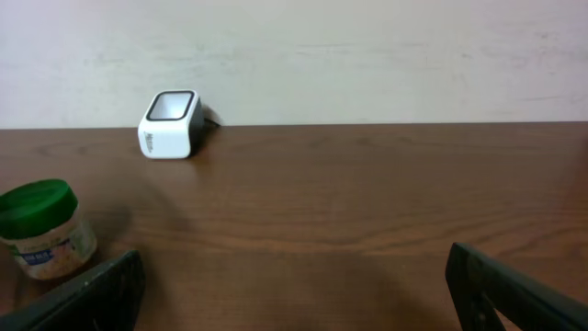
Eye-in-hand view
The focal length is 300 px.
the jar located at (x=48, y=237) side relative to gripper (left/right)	Left.
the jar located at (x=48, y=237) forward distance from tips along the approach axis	15.1cm.
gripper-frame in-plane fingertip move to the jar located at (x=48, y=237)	Left by 23.0cm and down by 10.7cm.
